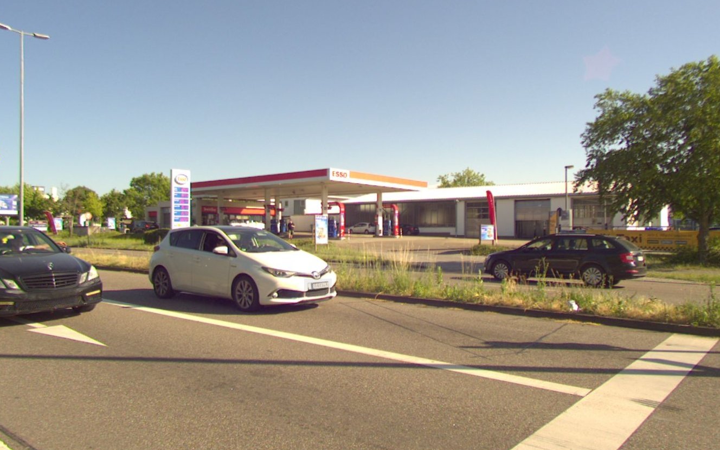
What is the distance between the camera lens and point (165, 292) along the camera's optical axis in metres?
10.5

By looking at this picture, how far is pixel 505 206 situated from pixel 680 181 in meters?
38.3

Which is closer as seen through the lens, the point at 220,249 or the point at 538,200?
the point at 220,249

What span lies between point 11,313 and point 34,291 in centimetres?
81

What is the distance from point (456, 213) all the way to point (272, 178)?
79.7ft

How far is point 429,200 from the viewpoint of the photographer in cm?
6726

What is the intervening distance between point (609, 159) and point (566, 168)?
9527mm

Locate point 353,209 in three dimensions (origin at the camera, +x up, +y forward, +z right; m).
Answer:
(2.09, 74.04, -0.99)

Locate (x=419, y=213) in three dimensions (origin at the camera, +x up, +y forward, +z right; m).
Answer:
(1.34, 67.81, 7.27)

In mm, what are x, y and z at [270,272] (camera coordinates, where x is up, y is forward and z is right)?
(-775, 8981, -1505)

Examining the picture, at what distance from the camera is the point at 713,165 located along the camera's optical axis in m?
20.9

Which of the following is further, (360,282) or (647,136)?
(647,136)

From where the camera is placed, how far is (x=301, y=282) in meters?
8.94

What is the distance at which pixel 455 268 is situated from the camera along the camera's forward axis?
1002 inches

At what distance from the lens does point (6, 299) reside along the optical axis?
8232mm

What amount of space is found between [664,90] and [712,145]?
2654 mm

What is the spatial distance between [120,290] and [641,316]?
35.3ft

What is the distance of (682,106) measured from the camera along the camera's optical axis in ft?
70.3

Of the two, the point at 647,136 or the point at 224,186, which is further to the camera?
the point at 224,186

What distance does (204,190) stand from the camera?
56688 mm

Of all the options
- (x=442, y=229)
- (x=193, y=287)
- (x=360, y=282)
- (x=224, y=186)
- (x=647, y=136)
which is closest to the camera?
(x=193, y=287)

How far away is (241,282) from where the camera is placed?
29.8ft

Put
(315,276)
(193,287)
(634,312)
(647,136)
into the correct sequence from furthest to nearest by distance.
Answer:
(647,136) > (193,287) > (315,276) > (634,312)
